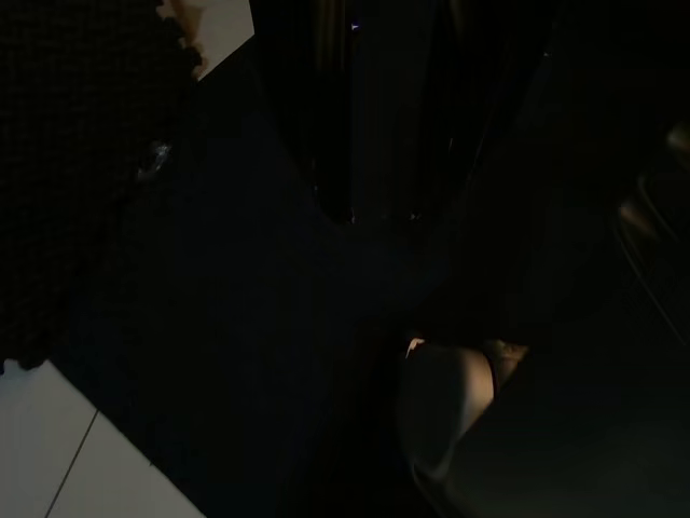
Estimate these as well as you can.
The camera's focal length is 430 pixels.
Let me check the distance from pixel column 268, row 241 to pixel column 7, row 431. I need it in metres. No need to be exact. 0.41 m
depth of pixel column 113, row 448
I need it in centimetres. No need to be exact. 52 cm
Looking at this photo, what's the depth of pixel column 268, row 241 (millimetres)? 648 mm
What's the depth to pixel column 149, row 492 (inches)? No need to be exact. 20 in
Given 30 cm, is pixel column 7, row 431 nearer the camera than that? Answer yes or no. no
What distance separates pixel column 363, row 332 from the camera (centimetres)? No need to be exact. 60 cm
